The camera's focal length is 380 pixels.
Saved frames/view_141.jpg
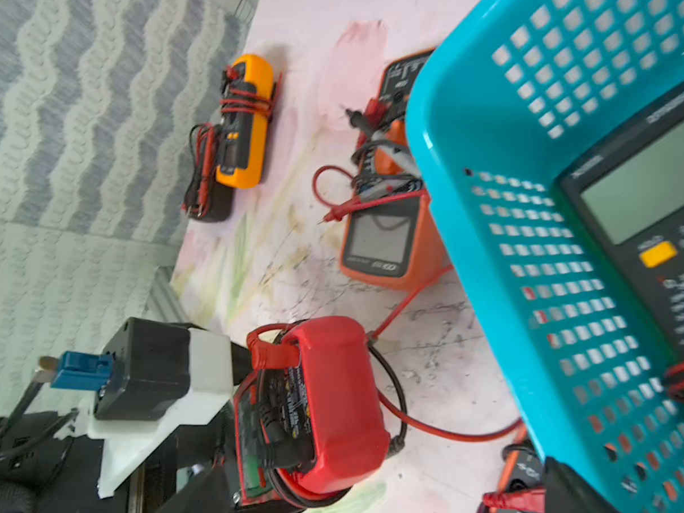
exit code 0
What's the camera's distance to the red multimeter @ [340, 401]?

18.0 centimeters.

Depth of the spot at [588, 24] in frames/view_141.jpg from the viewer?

17.4 centimeters.

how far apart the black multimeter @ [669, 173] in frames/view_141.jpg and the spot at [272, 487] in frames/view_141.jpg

23.6 centimeters.

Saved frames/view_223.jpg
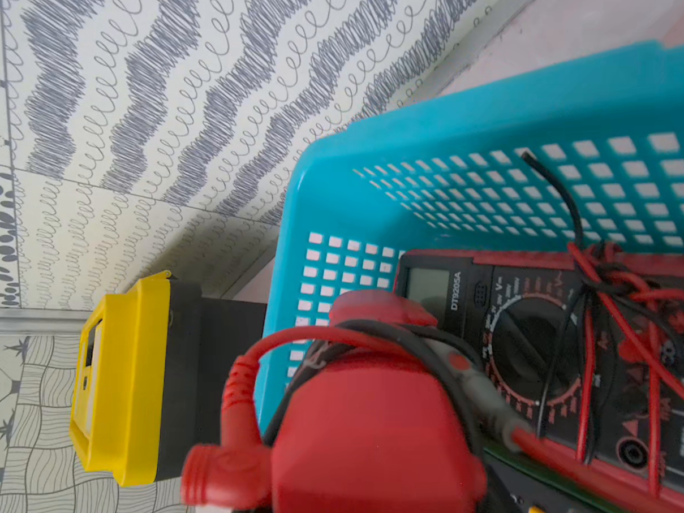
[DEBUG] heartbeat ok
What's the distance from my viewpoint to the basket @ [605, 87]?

9.7 centimeters.

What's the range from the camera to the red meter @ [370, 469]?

6.9 centimeters.

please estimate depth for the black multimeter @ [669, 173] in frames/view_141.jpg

17.1 centimeters.

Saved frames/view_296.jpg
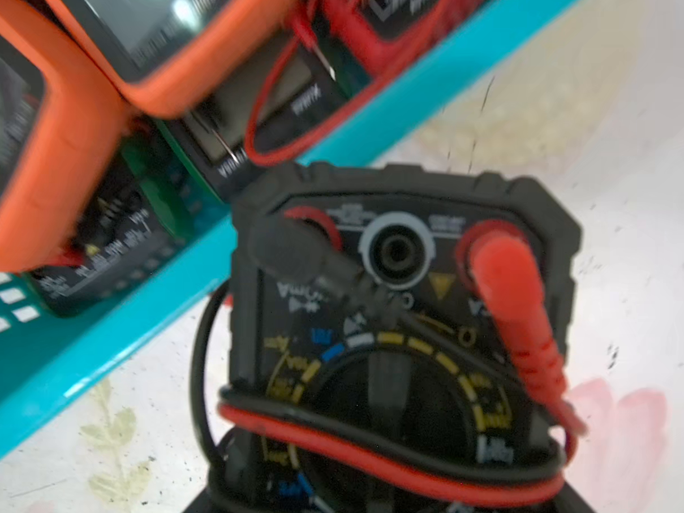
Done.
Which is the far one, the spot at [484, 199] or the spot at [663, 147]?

The spot at [663, 147].

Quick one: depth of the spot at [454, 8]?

16.7 centimeters.

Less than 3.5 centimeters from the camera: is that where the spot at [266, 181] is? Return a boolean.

False

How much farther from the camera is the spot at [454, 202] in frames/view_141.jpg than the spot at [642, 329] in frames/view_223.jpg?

4.1 centimeters.

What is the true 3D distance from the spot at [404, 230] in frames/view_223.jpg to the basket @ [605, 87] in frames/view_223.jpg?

17.8 centimeters.

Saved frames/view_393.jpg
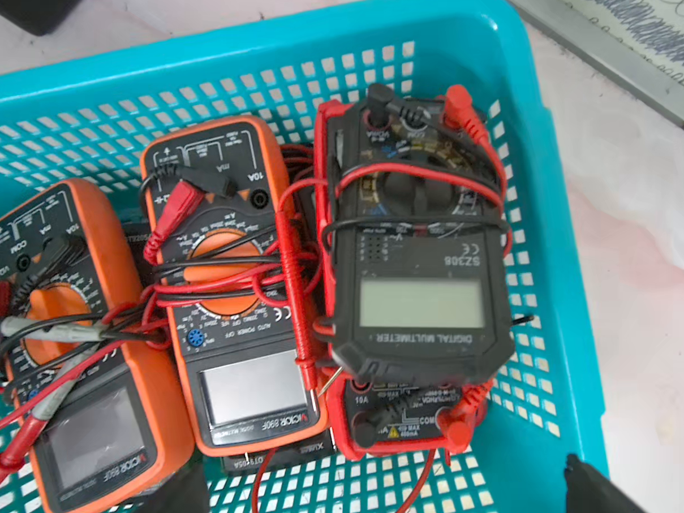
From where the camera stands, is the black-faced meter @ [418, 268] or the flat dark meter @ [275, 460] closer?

The black-faced meter.

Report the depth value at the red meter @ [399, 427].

17.9 centimeters.

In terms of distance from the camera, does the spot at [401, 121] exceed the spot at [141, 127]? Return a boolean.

False

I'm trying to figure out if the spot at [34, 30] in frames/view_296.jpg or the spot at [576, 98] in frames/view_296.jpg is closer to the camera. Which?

The spot at [34, 30] in frames/view_296.jpg.

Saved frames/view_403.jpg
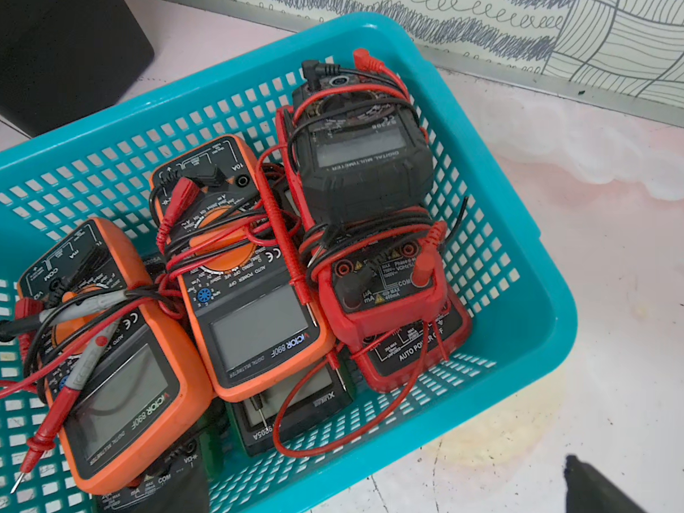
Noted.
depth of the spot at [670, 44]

32.2 centimeters.

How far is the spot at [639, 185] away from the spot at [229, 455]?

40.8 centimeters.

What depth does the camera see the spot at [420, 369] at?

21.9 centimeters.

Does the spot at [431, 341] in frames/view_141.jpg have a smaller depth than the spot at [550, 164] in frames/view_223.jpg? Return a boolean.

False

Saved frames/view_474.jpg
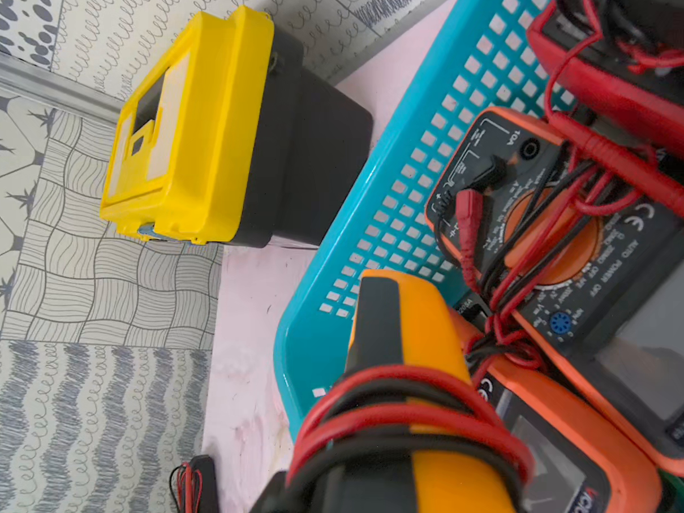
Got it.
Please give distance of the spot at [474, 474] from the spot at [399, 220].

19.0 centimeters.

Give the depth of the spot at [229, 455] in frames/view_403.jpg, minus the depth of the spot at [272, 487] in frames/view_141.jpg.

10.7 centimeters.

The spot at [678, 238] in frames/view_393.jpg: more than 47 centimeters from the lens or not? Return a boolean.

False

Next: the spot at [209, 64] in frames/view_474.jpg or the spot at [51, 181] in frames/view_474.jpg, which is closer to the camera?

The spot at [209, 64] in frames/view_474.jpg.

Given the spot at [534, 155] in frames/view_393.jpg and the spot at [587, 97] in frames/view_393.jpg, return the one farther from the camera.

The spot at [587, 97] in frames/view_393.jpg.

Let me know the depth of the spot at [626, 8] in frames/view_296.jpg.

19.2 centimeters.

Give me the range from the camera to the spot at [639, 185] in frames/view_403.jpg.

32.5 centimeters.

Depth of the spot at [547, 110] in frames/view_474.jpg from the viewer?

15.8 centimeters.

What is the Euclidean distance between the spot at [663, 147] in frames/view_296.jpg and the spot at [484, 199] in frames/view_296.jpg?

20.7 centimeters.

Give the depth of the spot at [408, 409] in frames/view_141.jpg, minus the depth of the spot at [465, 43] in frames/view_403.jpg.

-10.9 centimeters.

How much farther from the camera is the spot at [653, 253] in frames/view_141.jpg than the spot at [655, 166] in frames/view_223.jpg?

5.9 centimeters.

